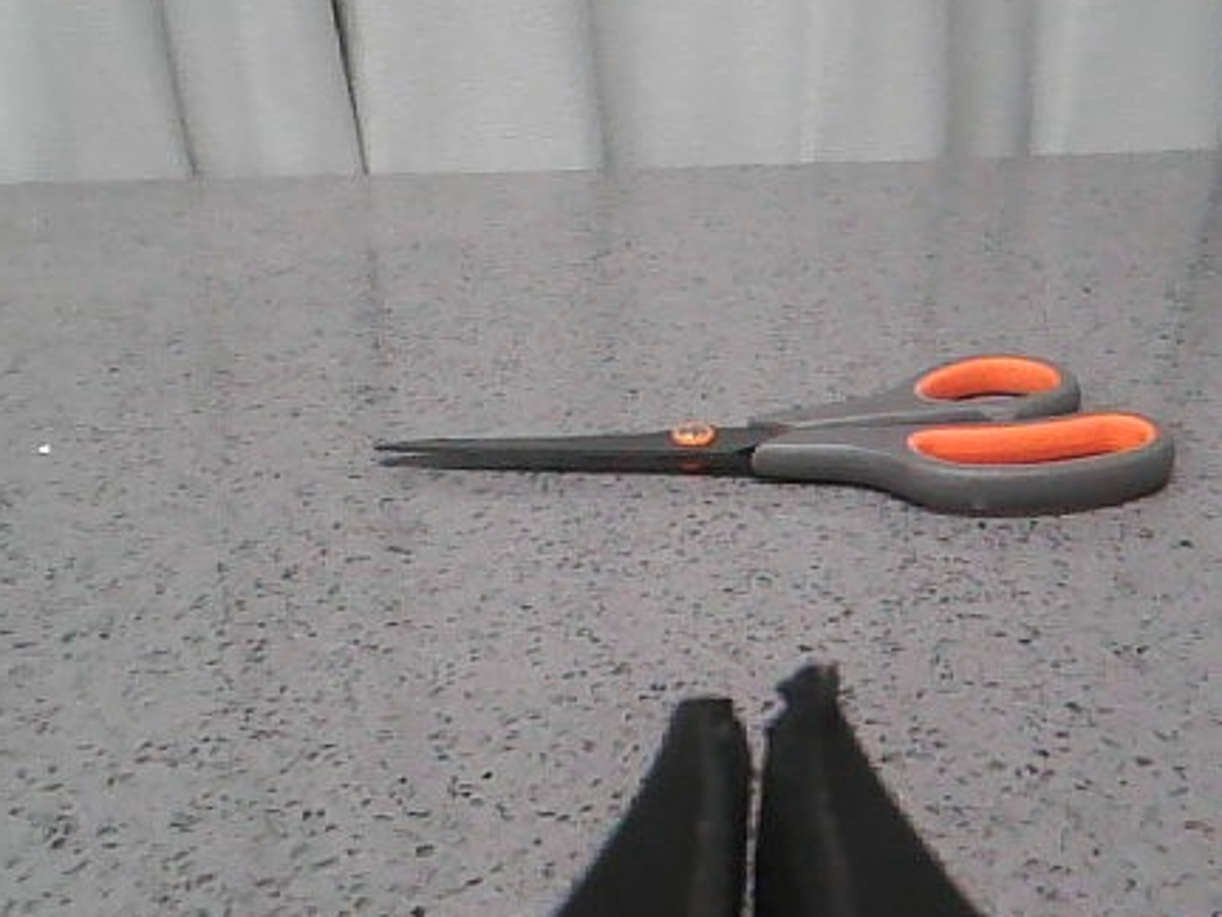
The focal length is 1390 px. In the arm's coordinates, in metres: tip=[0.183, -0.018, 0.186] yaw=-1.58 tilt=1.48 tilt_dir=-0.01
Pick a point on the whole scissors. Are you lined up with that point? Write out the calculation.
Whole scissors: at (827, 440)
Spot straight below the gripper: below the image
Gap right in the image ≈ 0.020 m
Gap up in the image ≈ 0.221 m
Image right, in the arm's axes = (cos(yaw), sin(yaw)) = (cos(-1.58), sin(-1.58)) = (-0.009, -1.000)
Image up, in the arm's axes = (-sin(yaw), cos(yaw)) = (1.000, -0.009)
Move = gap right × image right + gap up × image up = 0.020 × (-0.009, -1.000) + 0.221 × (1.000, -0.009) = (0.221, -0.022) m
Target = tip + move = (0.183, -0.018) + (0.221, -0.022) = (0.404, -0.040) m
Length of the move = √(0.221² + (-0.022)²) = 0.222 m
Lined up (within 0.02 m)? 0.222 ≥ 0.02, so no
